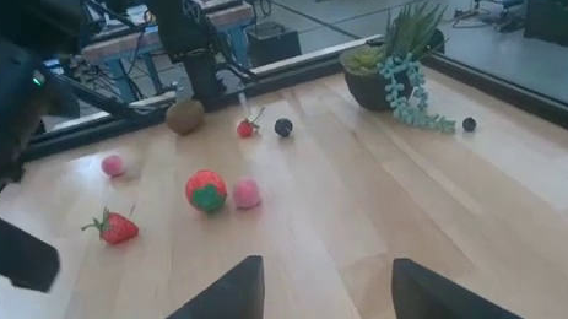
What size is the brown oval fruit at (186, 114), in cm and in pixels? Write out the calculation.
Actual size ≈ 5.9 cm
Edge pixels: (172, 129), (199, 102)
Size in the image = √((199 − 172)² + (129 − 102)²) = 38 px
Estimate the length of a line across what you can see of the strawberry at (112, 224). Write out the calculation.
Actual size ≈ 3.1 cm
Edge pixels: (104, 241), (118, 214)
Size in the image = √((118 − 104)² + (241 − 214)²) = 30 px
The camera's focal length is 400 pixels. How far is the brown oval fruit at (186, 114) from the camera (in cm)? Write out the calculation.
Depth = focal length × actual size / size in the image = 400 × 5.9 / 38 = 62.1 cm
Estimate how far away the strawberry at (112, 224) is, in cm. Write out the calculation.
Depth = focal length × actual size / size in the image = 400 × 3.1 / 30 = 41.3 cm
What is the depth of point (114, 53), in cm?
165.2
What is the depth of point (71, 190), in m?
0.538
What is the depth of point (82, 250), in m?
0.410
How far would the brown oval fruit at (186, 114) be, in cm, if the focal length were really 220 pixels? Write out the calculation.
Depth = focal length × actual size / size in the image = 220 × 5.9 / 38 = 34.2 cm
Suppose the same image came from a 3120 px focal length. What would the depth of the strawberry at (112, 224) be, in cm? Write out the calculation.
Depth = focal length × actual size / size in the image = 3120 × 3.1 / 30 = 322.4 cm
